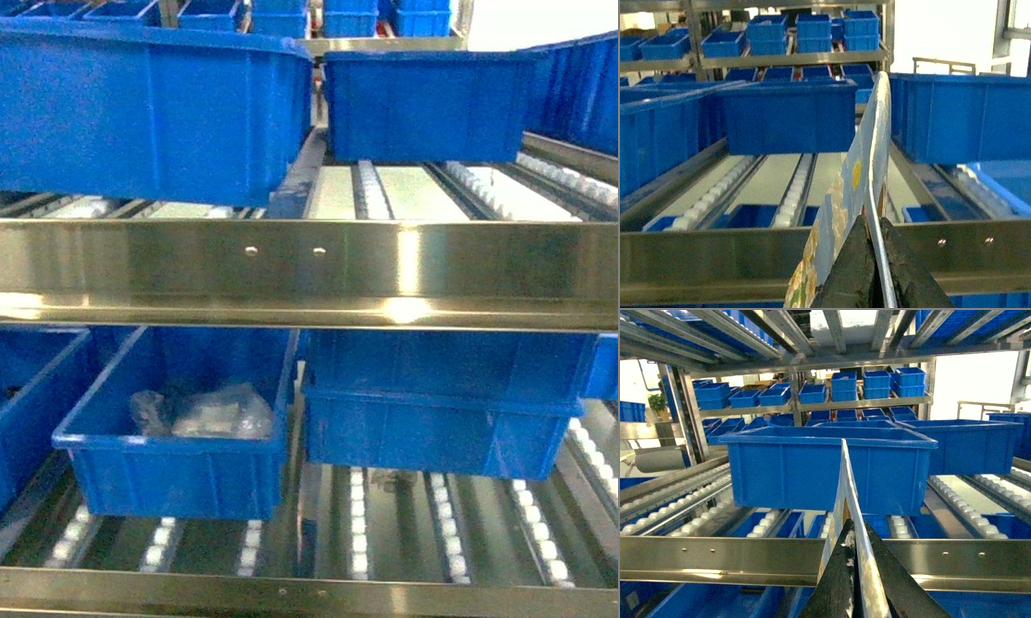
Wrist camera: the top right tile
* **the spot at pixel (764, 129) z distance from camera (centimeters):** 87.3
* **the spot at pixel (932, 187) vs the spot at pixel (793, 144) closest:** spot at pixel (932, 187)
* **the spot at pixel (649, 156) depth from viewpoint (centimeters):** 62.2
